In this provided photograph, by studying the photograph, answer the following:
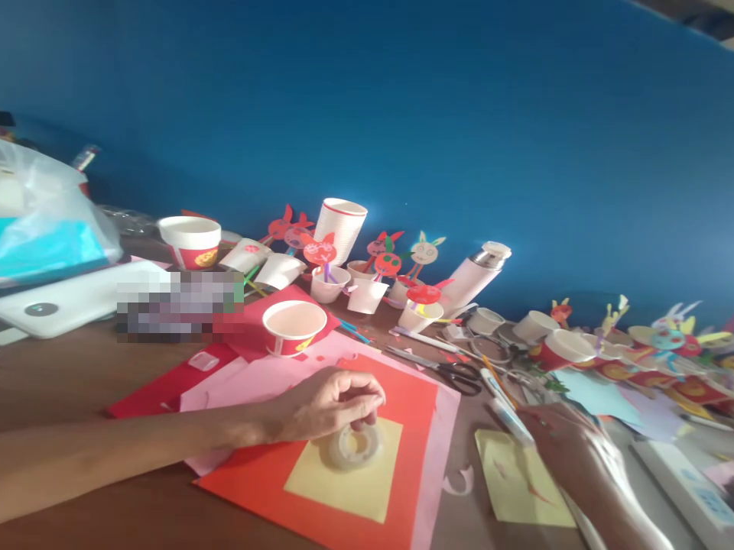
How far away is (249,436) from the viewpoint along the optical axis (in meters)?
0.19

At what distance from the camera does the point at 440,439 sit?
0.957 ft

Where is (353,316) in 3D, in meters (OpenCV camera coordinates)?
(-0.024, 0.102, 0.452)

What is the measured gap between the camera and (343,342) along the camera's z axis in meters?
0.39

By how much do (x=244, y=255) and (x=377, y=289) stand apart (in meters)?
0.24

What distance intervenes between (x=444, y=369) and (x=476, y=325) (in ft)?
0.53

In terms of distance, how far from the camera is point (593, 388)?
42.9 cm

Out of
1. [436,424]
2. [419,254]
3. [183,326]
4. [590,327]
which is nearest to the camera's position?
[436,424]

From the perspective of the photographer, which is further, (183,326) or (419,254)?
(419,254)

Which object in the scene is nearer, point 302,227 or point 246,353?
point 246,353

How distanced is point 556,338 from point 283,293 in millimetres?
497

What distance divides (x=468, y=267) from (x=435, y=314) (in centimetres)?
12.3

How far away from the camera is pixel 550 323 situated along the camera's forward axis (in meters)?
0.49

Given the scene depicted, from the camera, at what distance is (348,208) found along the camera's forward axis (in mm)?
401

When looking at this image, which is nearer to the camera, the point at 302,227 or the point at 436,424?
the point at 436,424

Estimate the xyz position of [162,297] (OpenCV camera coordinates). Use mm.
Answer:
(-268, 39, 340)

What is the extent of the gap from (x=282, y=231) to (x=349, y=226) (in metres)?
0.15

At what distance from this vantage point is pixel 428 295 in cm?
37.7

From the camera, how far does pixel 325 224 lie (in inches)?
15.79

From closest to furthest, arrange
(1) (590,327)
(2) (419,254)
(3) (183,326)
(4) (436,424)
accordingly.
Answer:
(4) (436,424) → (3) (183,326) → (2) (419,254) → (1) (590,327)

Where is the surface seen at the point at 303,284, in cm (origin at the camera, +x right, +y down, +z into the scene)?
(-11.7, 2.3, 46.0)

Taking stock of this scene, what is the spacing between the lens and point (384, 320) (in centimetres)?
46.4

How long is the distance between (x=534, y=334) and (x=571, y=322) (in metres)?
0.12
